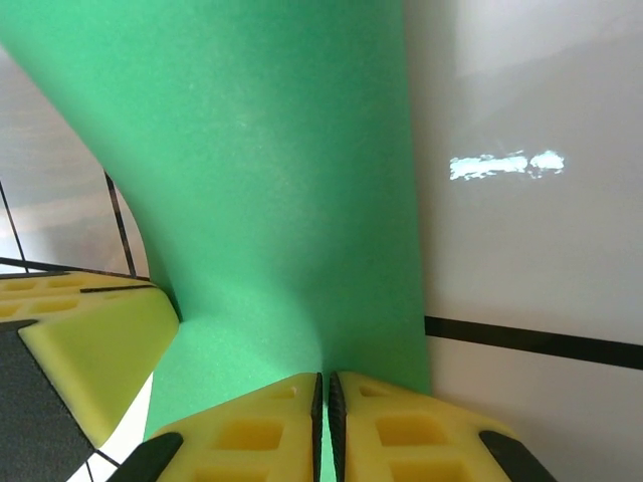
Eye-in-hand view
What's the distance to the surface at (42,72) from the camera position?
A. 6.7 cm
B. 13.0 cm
B. 13.0 cm
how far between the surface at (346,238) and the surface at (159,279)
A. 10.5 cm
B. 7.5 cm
B. 7.5 cm
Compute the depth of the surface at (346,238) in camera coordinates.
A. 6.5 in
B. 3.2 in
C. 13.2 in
B. 3.2 in
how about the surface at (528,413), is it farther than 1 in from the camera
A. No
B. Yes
B. Yes
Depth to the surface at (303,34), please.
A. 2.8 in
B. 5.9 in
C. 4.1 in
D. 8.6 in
A. 2.8 in
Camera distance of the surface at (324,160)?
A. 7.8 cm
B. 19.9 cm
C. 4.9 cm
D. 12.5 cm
A. 7.8 cm
